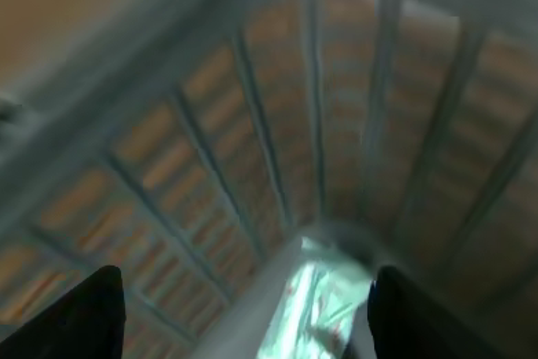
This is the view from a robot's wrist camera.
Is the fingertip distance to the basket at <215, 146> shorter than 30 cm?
yes
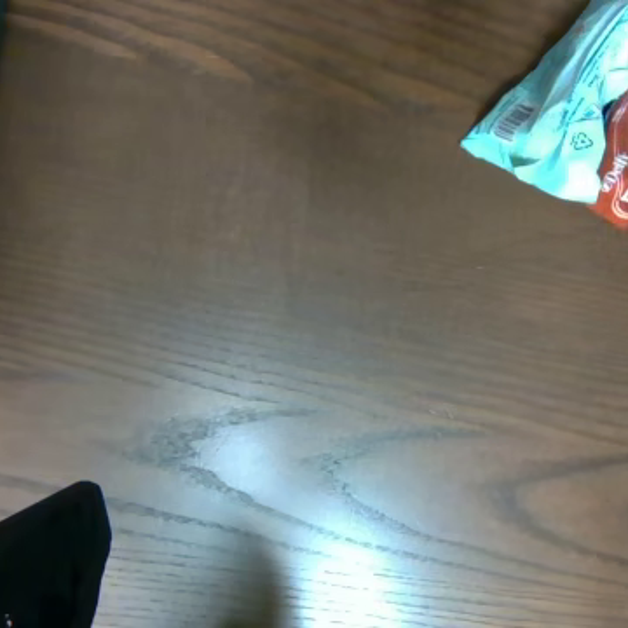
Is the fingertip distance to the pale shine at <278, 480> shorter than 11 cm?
no
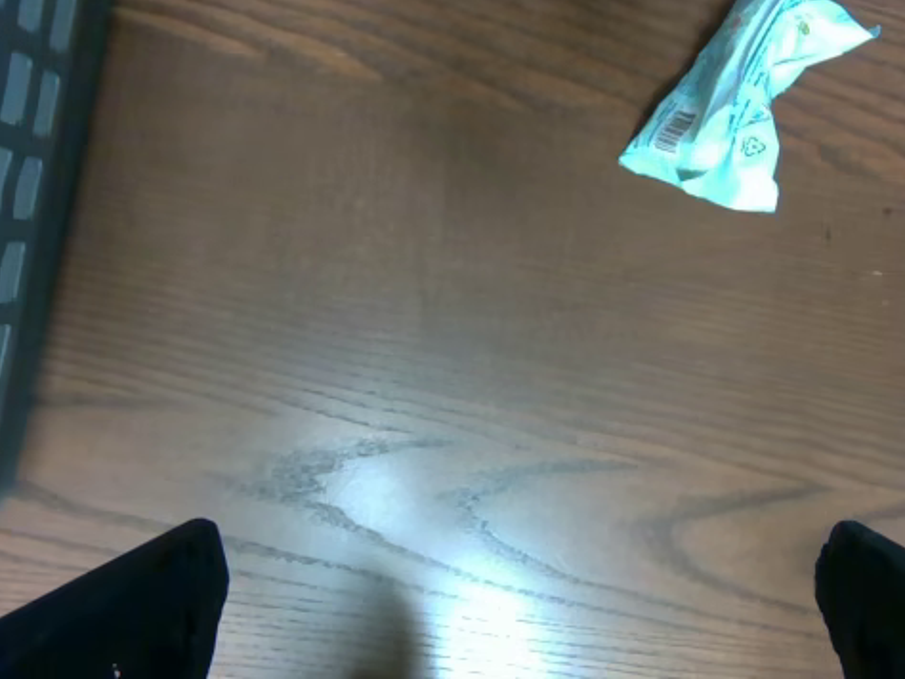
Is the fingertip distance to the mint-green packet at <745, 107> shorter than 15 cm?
no
